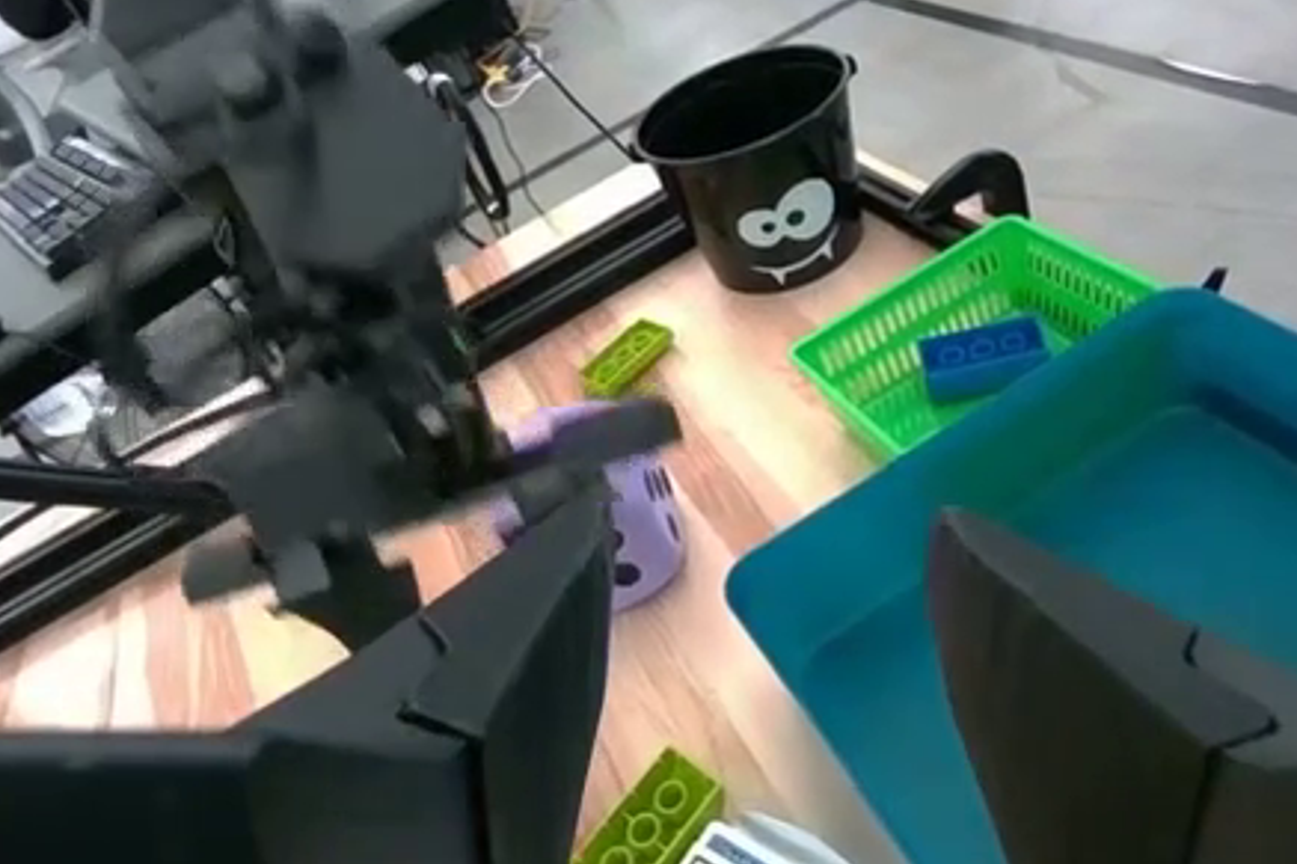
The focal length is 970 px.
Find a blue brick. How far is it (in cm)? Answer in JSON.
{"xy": [980, 357], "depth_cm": 50.0}
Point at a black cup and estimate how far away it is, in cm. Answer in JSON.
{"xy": [782, 146], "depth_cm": 58.5}
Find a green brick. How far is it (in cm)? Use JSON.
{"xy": [669, 806], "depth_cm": 38.8}
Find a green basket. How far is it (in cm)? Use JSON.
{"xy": [1013, 271], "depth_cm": 53.0}
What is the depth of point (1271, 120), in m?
2.050
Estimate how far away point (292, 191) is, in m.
0.264
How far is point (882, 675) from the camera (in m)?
0.416
